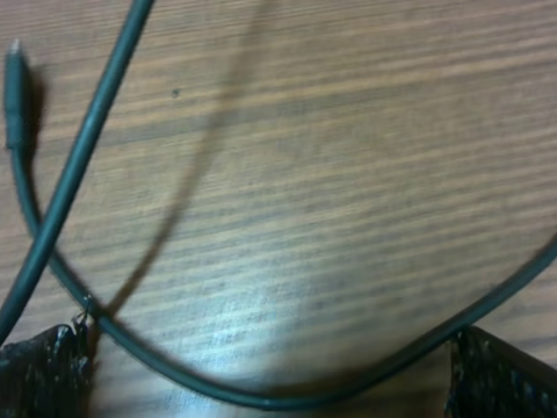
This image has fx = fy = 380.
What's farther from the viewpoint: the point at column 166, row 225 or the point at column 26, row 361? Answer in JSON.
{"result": "point at column 166, row 225"}

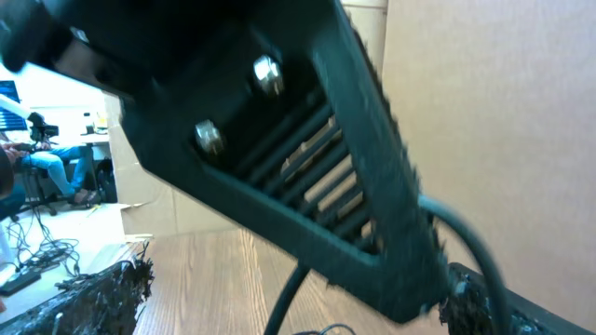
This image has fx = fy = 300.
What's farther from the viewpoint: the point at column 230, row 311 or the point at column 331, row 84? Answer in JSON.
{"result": "point at column 230, row 311"}

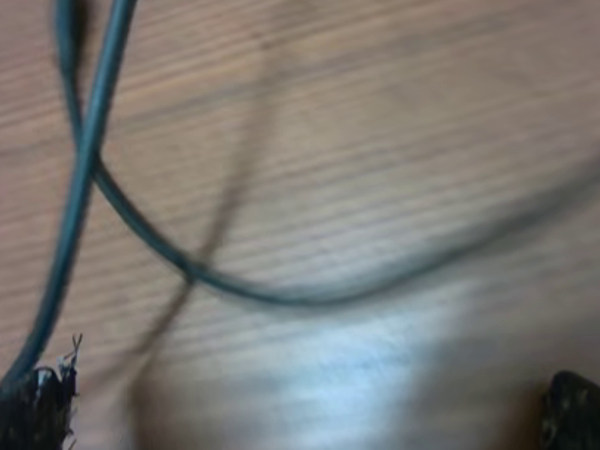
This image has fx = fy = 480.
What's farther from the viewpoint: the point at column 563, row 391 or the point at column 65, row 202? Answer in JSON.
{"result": "point at column 65, row 202"}

